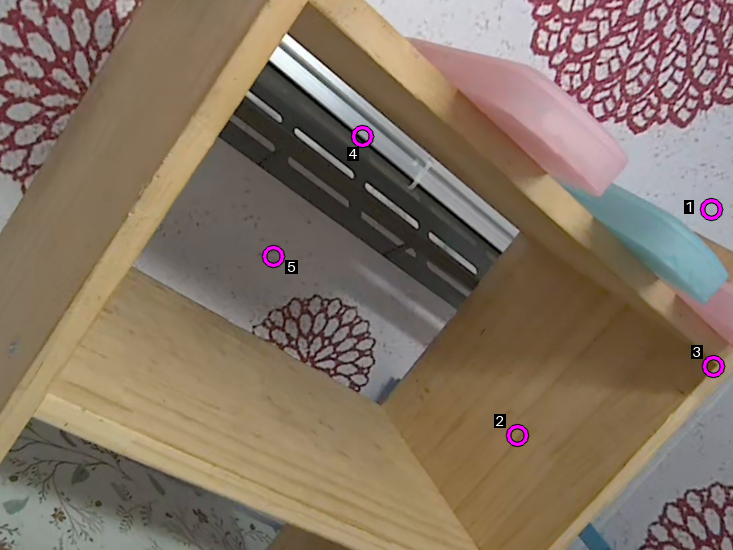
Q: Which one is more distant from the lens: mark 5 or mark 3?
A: Mark 5
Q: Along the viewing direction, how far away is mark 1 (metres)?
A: 0.913 m
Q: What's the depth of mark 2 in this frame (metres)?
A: 0.573 m
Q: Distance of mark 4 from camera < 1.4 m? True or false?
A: True
